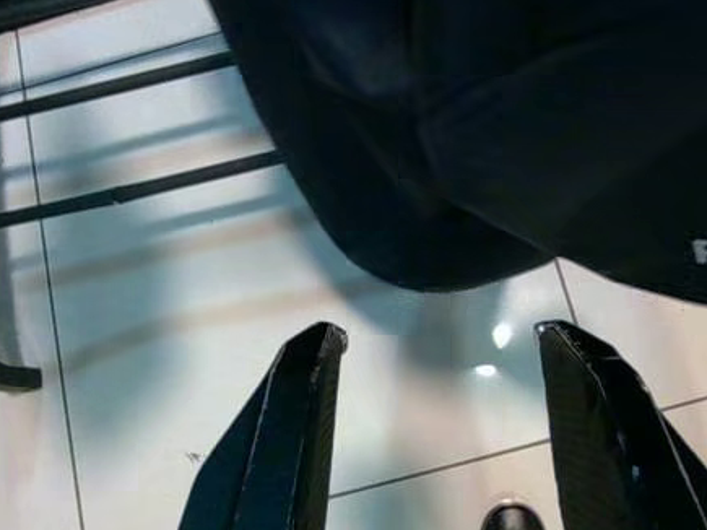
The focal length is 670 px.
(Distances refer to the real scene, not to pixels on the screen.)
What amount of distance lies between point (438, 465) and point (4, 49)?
78.2cm

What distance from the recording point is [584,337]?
9.9 cm

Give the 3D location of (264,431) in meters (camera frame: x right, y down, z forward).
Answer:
(-0.011, 0.020, 0.079)

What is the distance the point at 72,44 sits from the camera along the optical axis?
34.69 inches

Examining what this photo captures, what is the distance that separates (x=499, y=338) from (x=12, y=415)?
58.4 cm

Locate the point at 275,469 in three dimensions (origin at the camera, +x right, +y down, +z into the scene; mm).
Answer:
(-9, 23, 75)

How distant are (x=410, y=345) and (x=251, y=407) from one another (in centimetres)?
65.1

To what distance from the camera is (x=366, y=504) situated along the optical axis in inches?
27.60

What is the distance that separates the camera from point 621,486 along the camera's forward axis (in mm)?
73

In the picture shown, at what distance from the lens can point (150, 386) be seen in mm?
782

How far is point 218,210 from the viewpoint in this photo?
31.85 inches

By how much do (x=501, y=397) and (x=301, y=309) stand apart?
24.9 centimetres

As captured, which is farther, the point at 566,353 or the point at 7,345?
the point at 7,345

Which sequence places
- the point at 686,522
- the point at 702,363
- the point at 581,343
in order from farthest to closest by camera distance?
the point at 702,363, the point at 581,343, the point at 686,522

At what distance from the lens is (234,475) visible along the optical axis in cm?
7.5

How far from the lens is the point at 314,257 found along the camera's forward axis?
0.78 meters

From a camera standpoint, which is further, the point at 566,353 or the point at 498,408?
the point at 498,408

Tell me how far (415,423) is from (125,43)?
612 millimetres

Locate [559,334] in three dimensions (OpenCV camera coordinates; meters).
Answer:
(0.032, 0.011, 0.100)

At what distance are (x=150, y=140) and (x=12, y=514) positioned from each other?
47.0cm

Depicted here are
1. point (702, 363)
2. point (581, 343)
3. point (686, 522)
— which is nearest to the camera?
point (686, 522)

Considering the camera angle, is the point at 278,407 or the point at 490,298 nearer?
the point at 278,407

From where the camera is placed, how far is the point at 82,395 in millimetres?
796
